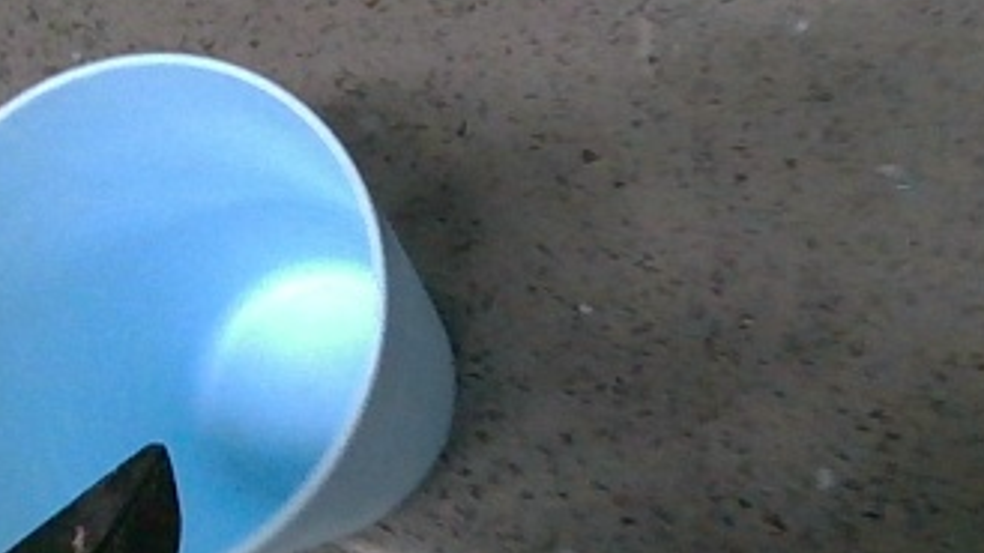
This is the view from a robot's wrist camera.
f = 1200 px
**Question:** How far should I advance the hand so its fingertips are level with the cup at (151, 255), in inches? Leave out the unit.
**Answer:** 4.1

**Question:** Is the gripper to the left of the cup at (151, 255) in the image?
**Answer:** nope

